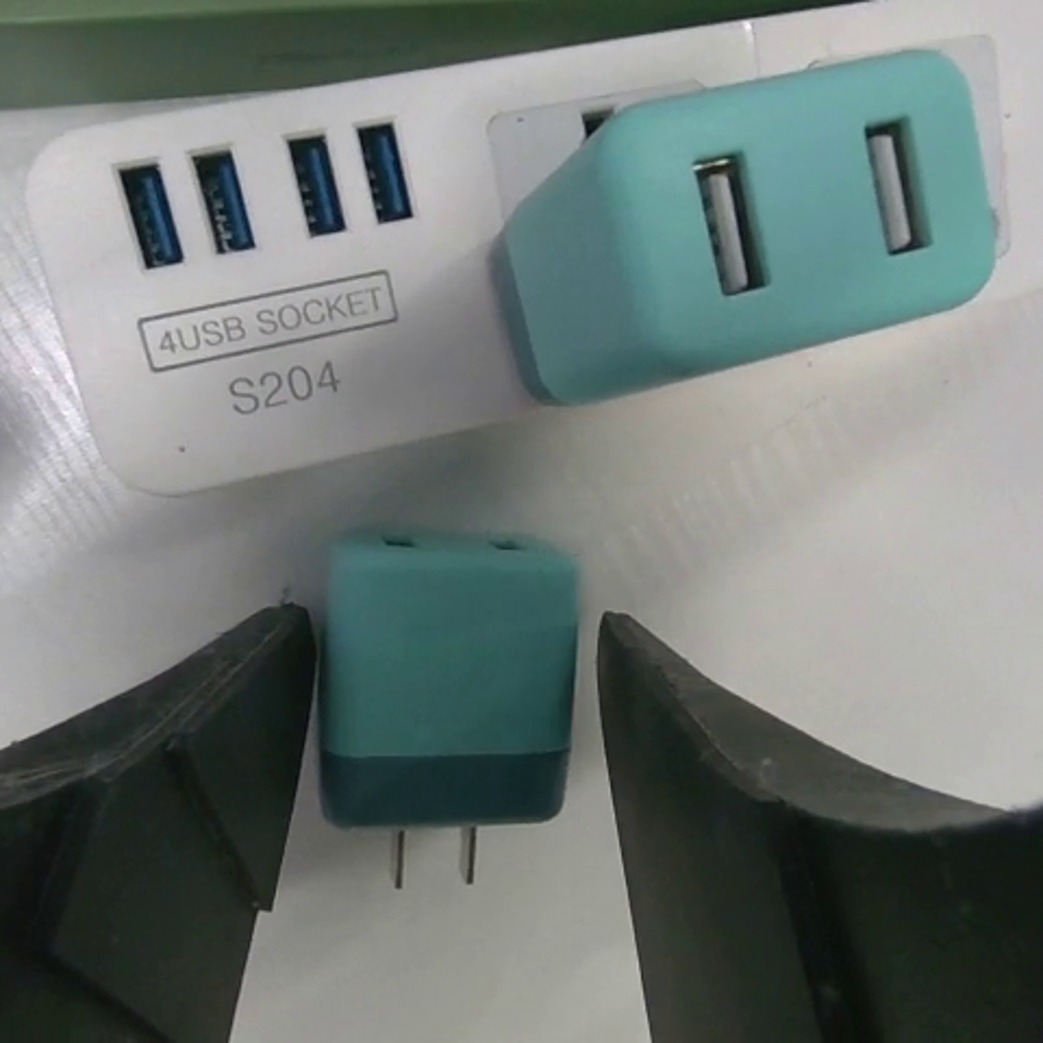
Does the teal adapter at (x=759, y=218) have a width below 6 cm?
yes

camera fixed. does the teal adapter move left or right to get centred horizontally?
left

